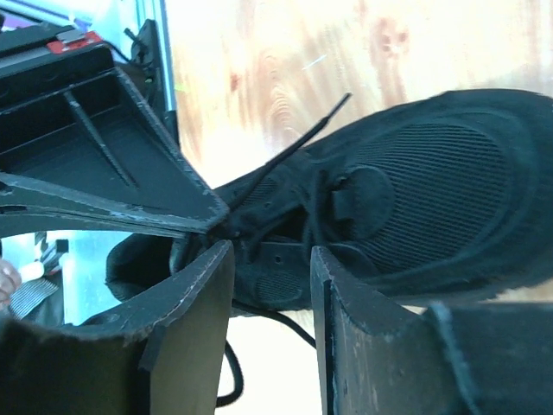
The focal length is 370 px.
Of the two, the spot at pixel (396, 65) and the spot at pixel (333, 74), which is closest to the camera?
A: the spot at pixel (333, 74)
B: the spot at pixel (396, 65)
B
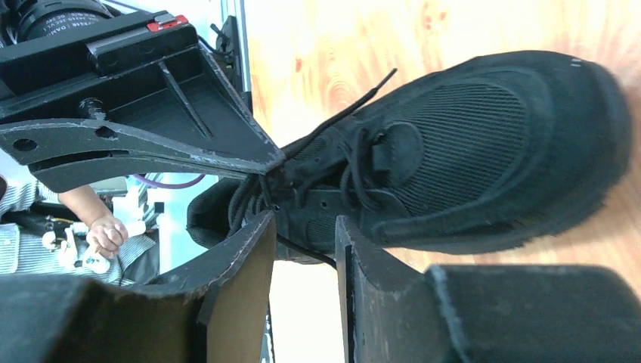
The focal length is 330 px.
Of the two, the spot at pixel (519, 130) and the spot at pixel (301, 195), which is closest to the camera?
A: the spot at pixel (301, 195)
B: the spot at pixel (519, 130)
B
